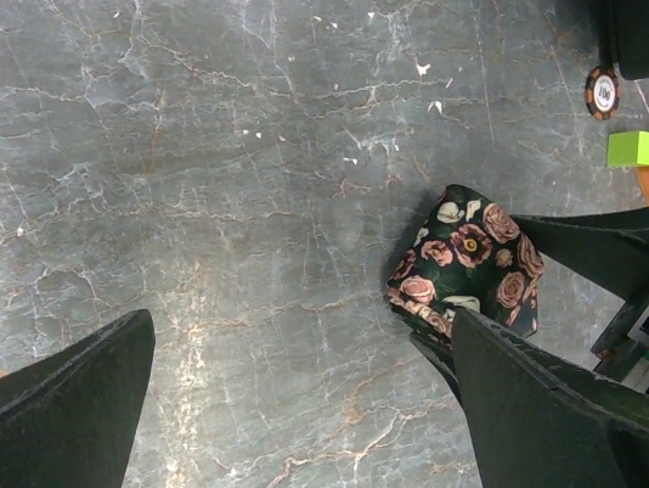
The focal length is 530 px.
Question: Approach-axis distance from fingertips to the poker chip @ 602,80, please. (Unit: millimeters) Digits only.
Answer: 275

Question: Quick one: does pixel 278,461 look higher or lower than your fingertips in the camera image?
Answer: Lower.

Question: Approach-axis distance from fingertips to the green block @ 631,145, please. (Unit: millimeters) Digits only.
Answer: 236

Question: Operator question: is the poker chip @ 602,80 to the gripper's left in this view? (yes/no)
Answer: No.

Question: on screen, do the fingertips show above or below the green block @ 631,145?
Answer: Below.

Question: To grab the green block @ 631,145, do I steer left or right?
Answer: right

